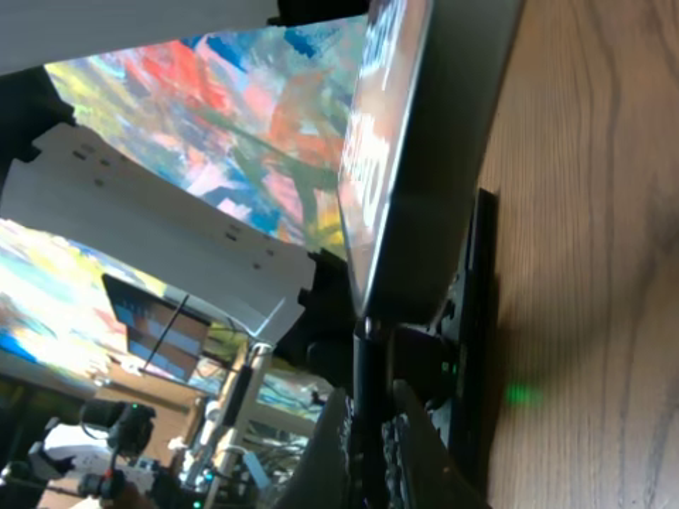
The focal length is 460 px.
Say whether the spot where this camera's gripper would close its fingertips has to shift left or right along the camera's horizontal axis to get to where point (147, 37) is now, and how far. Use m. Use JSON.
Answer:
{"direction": "left", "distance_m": 0.098}

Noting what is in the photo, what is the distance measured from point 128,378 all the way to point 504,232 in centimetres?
342.6

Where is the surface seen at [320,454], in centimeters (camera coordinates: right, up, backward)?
(-0.3, -3.1, -7.0)

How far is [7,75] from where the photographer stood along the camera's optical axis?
27.2cm

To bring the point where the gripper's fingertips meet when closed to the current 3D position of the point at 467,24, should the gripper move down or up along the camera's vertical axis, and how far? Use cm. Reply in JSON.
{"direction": "up", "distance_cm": 5.7}

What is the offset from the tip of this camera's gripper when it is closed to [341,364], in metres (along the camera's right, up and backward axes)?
(-0.002, -0.045, -0.237)

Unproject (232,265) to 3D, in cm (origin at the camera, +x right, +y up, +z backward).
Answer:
(-7.0, -0.7, -30.7)

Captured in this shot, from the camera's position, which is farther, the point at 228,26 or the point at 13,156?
the point at 13,156

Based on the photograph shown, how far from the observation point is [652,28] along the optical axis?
34.4cm

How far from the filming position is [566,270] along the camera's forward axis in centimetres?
33.1

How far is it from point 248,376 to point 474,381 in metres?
1.322

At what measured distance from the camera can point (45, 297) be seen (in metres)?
2.448

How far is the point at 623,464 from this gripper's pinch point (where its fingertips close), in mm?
213

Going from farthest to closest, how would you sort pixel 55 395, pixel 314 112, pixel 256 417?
pixel 55 395 → pixel 256 417 → pixel 314 112

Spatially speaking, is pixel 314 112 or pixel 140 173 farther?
pixel 314 112

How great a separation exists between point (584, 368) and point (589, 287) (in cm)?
5.6

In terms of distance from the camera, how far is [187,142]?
1109 mm

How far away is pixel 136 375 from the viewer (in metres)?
3.184

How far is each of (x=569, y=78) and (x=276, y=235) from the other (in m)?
1.008

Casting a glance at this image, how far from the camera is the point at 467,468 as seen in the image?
337 millimetres

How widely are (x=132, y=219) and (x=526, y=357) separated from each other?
289 mm

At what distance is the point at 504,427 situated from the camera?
1.082 ft

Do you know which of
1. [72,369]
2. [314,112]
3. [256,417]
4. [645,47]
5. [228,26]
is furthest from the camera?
[72,369]

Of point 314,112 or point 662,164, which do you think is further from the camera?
point 314,112

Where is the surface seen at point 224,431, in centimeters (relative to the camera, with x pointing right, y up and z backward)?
(-37.5, -58.0, -151.5)

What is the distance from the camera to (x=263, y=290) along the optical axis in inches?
12.35

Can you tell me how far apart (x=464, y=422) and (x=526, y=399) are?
0.055 meters
